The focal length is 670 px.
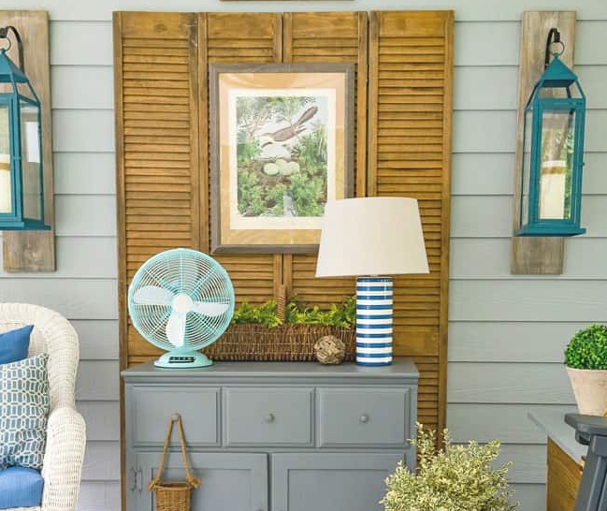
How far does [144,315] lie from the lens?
2346 mm

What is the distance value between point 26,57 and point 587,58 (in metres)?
2.20

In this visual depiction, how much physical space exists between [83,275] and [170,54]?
0.95 m

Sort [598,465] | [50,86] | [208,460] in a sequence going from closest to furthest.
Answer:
[598,465]
[208,460]
[50,86]

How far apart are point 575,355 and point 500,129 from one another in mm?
990

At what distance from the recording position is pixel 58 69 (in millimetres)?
2644

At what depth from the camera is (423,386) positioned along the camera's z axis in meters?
2.67

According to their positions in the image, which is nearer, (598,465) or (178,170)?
(598,465)

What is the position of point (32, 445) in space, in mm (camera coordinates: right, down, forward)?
(-870, 611, 2082)

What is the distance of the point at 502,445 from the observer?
8.82ft

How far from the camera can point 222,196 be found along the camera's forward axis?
2.65 m

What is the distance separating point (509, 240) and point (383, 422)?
939mm

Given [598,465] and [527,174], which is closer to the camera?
[598,465]

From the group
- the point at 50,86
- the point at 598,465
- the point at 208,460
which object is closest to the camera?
the point at 598,465

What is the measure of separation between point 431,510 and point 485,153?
4.60 ft

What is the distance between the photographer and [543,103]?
2483 mm

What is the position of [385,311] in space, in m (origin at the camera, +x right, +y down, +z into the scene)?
(0.29, 0.20, 2.39)

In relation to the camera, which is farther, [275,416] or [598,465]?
[275,416]

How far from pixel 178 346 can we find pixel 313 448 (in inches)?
23.3

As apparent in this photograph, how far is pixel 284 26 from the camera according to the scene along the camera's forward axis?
2.63 m

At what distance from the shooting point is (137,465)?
224cm

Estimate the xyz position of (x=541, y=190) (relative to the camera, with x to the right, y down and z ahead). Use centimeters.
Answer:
(87, -24, 248)

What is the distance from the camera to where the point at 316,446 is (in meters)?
2.25
